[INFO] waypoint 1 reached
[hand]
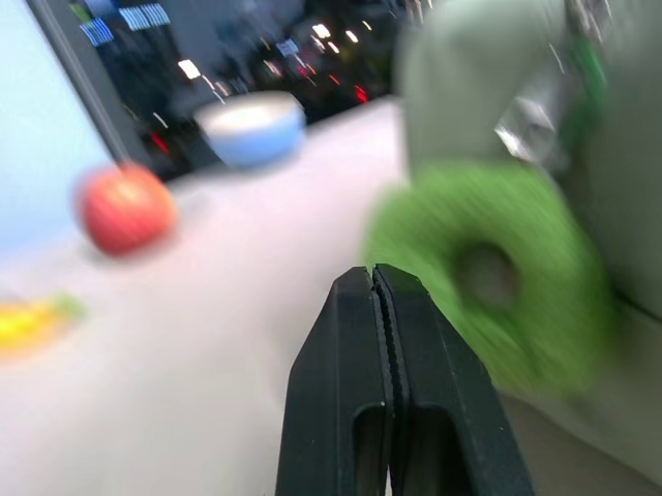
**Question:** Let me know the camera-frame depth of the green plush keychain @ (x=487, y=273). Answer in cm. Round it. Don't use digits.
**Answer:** Ten centimetres.

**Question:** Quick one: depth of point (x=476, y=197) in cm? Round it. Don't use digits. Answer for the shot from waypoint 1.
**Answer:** Nine centimetres.

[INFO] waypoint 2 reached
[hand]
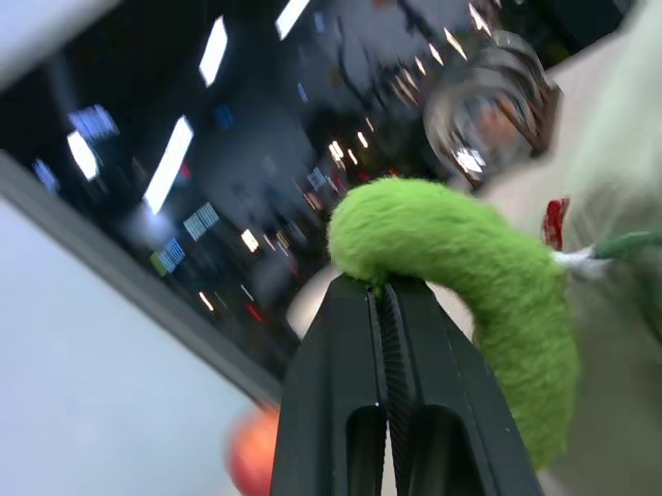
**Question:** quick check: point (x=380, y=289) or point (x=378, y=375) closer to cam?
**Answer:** Point (x=378, y=375).

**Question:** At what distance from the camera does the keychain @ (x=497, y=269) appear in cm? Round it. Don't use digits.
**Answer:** Eight centimetres.

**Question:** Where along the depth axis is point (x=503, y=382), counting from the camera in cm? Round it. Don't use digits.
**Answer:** Nine centimetres.

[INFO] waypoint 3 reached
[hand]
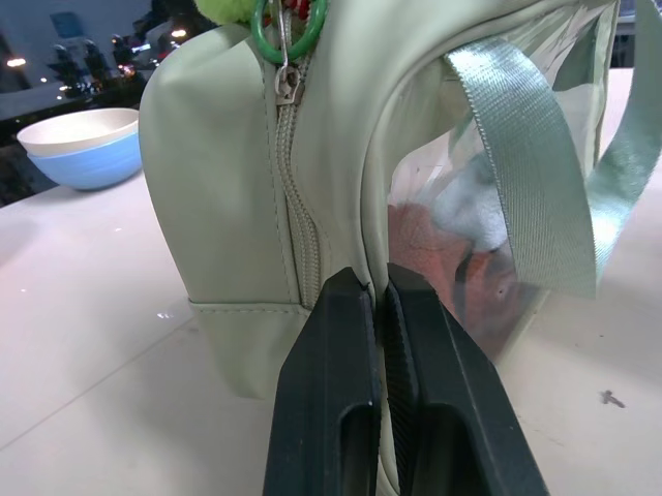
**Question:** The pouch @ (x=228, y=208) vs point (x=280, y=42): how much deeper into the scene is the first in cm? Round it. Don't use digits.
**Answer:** Two centimetres.

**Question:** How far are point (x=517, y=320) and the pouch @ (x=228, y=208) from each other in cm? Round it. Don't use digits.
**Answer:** Sixteen centimetres.

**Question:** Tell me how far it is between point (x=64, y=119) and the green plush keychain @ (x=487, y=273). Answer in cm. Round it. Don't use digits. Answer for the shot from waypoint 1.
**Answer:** Seventy-six centimetres.

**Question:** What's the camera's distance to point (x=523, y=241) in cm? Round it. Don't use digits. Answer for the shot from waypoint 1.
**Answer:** Nine centimetres.

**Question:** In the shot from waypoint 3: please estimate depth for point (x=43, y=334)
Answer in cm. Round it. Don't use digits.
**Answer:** Twenty-seven centimetres.

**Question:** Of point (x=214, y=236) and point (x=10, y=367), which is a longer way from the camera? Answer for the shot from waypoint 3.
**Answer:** Point (x=10, y=367).

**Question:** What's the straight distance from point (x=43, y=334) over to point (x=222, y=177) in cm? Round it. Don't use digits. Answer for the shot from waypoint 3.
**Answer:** Twenty-three centimetres.

